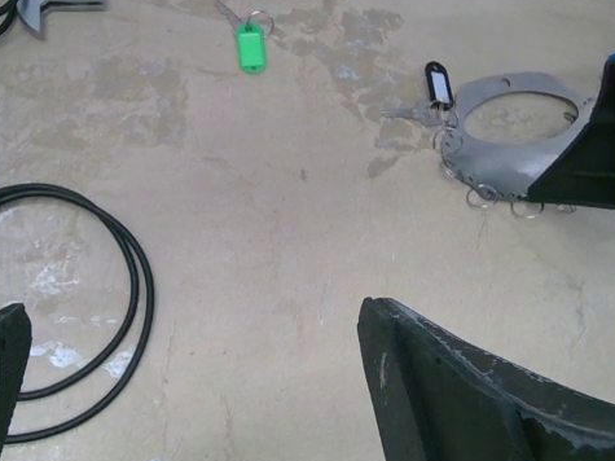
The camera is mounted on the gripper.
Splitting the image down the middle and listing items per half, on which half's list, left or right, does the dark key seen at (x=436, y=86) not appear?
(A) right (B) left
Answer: B
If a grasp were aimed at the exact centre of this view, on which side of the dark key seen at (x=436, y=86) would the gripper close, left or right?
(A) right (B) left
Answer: B
